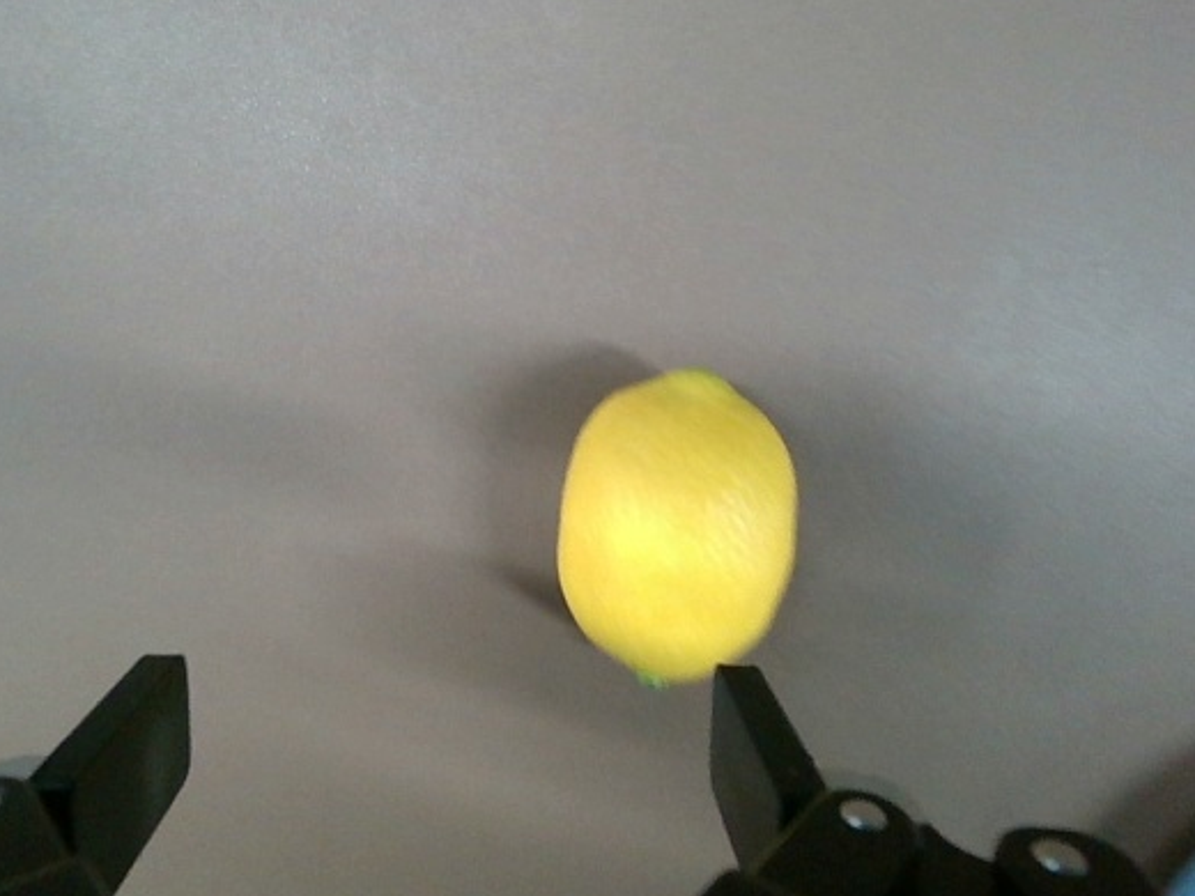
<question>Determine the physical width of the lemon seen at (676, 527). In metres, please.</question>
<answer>Best guess: 0.060 m.</answer>
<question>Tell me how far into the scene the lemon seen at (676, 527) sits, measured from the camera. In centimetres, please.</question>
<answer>21.8 cm, roughly.</answer>
